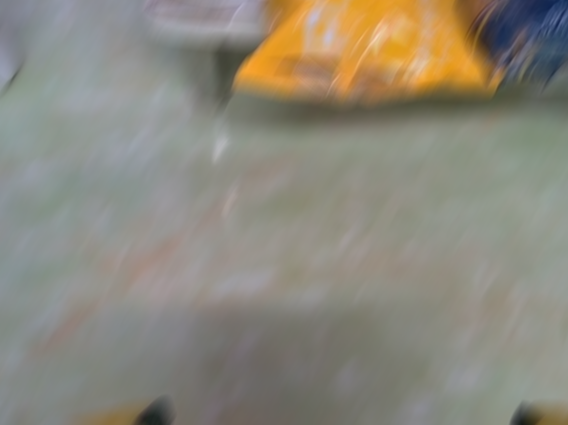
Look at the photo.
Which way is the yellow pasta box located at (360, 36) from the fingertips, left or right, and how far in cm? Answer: The TCP must translate sideways to align with the yellow pasta box located at (360, 36), by 0.5 cm to the right.
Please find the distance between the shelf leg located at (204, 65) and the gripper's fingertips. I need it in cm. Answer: The gap from the gripper tips to the shelf leg located at (204, 65) is around 19.9 cm.
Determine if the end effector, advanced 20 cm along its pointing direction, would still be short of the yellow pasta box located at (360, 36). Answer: no
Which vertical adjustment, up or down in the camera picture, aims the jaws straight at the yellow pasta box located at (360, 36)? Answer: Seen from the hand camera, aiming at the yellow pasta box located at (360, 36) calls for a shift up.
